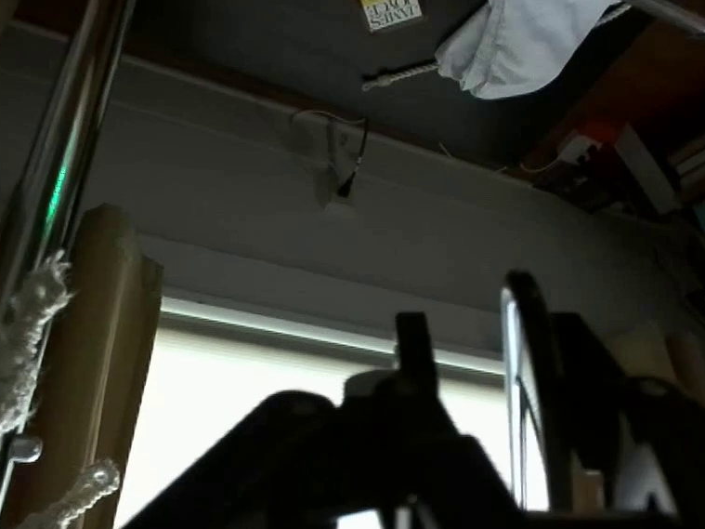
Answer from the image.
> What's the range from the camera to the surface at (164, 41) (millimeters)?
The surface at (164, 41) lies at roughly 1221 millimeters from the camera.
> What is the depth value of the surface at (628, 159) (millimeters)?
The z-distance from the camera to the surface at (628, 159) is 1900 millimeters.
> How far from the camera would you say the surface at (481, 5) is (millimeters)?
The surface at (481, 5) has a depth from the camera of 1157 millimeters.
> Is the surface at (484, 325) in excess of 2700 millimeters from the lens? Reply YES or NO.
NO
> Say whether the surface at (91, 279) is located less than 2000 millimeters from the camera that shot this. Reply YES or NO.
YES
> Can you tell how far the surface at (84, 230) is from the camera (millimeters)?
The distance between the lens and the surface at (84, 230) is 1152 millimeters.
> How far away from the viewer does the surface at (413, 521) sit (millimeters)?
The range from the camera to the surface at (413, 521) is 97 millimeters.
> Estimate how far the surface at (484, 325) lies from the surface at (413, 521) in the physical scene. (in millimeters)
The distance separating the surface at (413, 521) and the surface at (484, 325) is roughly 1545 millimeters.
